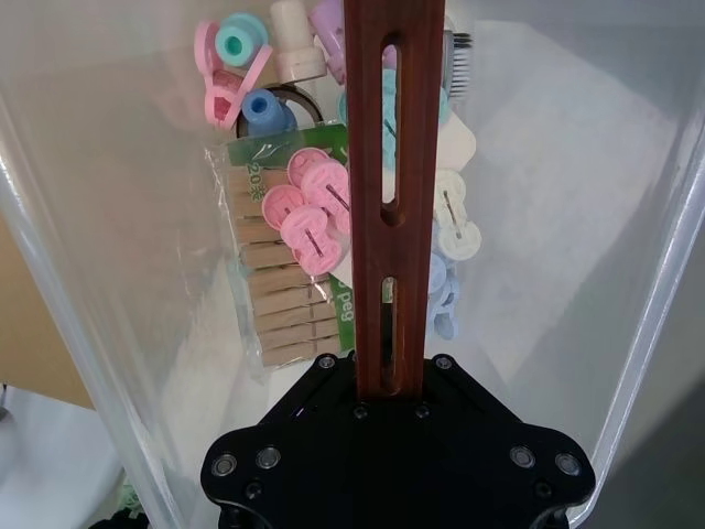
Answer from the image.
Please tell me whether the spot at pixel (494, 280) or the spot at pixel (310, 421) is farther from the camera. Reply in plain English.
Ranking the spot at pixel (494, 280) and the spot at pixel (310, 421) by depth, the farther comes out as the spot at pixel (494, 280).
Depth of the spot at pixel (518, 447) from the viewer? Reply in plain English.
The spot at pixel (518, 447) has a depth from the camera of 11.1 cm.
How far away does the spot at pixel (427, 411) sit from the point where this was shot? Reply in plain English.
From the lens, the spot at pixel (427, 411) is about 12.3 cm away.
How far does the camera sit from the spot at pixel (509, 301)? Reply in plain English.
Along the camera's viewing axis, the spot at pixel (509, 301) is 39.9 cm out.
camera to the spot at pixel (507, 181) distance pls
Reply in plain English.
The spot at pixel (507, 181) lies at roughly 35.1 cm from the camera.
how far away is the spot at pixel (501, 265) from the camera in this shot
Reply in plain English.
The spot at pixel (501, 265) appears at a camera distance of 38.3 cm.
